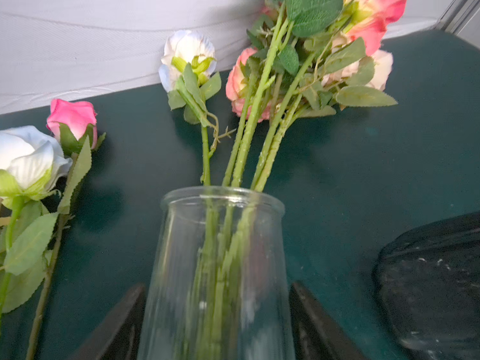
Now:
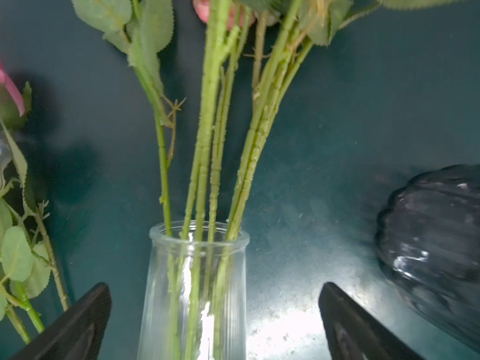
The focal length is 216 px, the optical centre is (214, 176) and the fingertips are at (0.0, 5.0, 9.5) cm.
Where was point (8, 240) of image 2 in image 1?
[30, 229]
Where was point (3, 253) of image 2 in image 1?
[15, 243]
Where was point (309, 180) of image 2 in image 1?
[308, 236]
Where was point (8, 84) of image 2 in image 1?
[94, 128]
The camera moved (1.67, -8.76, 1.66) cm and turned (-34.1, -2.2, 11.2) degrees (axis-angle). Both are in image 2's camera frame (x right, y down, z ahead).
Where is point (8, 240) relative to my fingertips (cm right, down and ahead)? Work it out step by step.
In image 1: (30, 229)
Lens distortion: small
With the camera's turn undone = (30, 229) rotated by (34.1, 2.2, -11.2) degrees = (46, 131)
Disparity in y = 131 - 240 = -109 px
Pixels from centre = 131 - 176 = -45 px
Depth = (focal length * move down - pixels from centre * move ahead) / disparity = (216 * (-8.76) - (-45) * 1.66) / (-109) = (-1892.16 - (-74.7)) / (-109) = -1817.46 / (-109) = 16.7 cm
Right of the camera ~ -16.0 cm
Down from the camera ~ 4.7 cm
From the fingertips = (right, down, depth) - fingertips = (-16.0, 4.7, 16.7) - (0.0, 5.0, 9.5) = (-16.0, -0.3, 7.2) cm
Would the fingertips close on that exact spot? no
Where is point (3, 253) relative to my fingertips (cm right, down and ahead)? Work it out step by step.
In image 1: (15, 243)
Lens distortion: small
With the camera's turn undone = (15, 243) rotated by (34.1, 2.2, -11.2) degrees = (42, 146)
Disparity in y = 146 - 253 = -107 px
Pixels from centre = 146 - 176 = -30 px
Depth = (focal length * move down - pixels from centre * move ahead) / disparity = (216 * (-8.76) - (-30) * 1.66) / (-107) = (-1892.16 - (-49.8)) / (-107) = -1842.36 / (-107) = 17.2 cm
Right of the camera ~ -16.9 cm
Down from the camera ~ 5.8 cm
From the fingertips = (right, down, depth) - fingertips = (-16.9, 5.8, 17.2) - (0.0, 5.0, 9.5) = (-16.9, 0.8, 7.7) cm
Would the fingertips close on that exact spot? no
